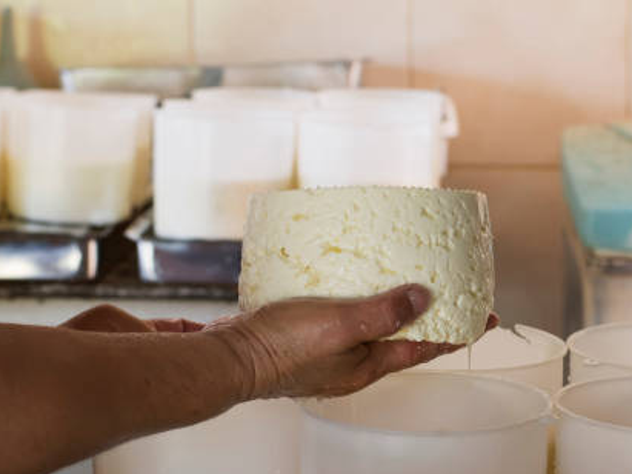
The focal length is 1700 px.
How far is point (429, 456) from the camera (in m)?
1.08
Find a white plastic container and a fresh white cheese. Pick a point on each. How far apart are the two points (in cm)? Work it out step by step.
White plastic container: at (428, 436), depth: about 107.6 cm
Fresh white cheese: at (374, 251), depth: about 108.6 cm
Difference across the image: about 12.2 cm
Depth difference = 108.6 - 107.6 = 1.0 cm
Total distance = sqrt(difference across the image^2 + depth difference^2) = sqrt(12.2^2 + 1.0^2) = 12.2 cm
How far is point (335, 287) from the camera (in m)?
1.09
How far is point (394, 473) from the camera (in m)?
1.08
